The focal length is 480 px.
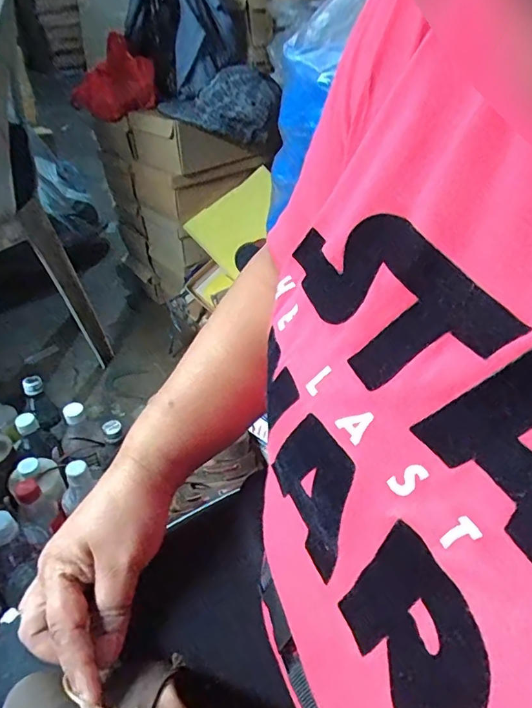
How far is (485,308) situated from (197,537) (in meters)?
0.265

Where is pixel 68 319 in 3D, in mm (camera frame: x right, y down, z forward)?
(-527, -93, 1276)

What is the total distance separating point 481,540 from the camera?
133mm

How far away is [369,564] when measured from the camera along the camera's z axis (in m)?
0.165

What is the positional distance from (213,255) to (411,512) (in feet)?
3.241

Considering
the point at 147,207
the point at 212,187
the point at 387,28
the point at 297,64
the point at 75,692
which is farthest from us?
the point at 147,207

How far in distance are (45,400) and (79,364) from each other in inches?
11.92

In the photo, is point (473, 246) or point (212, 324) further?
point (212, 324)

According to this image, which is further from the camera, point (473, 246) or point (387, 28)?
point (387, 28)

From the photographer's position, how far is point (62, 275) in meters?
1.085

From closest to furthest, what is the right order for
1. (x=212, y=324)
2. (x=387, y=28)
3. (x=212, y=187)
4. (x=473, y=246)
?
(x=473, y=246) → (x=387, y=28) → (x=212, y=324) → (x=212, y=187)

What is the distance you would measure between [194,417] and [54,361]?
95.2 cm

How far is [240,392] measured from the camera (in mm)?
337

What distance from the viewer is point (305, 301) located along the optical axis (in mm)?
212

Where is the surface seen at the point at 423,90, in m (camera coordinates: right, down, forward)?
(0.060, -0.100, 0.182)

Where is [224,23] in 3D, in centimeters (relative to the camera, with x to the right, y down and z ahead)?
(-9.3, -73.7, 107.0)

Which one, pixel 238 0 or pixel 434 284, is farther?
pixel 238 0

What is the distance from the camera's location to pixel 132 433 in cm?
32.9

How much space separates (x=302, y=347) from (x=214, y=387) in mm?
145

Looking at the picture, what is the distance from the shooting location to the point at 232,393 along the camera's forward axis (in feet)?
1.100

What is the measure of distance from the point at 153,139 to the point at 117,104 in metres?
0.105

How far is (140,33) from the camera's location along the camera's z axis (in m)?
1.002

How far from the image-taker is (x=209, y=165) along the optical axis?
103.2 cm
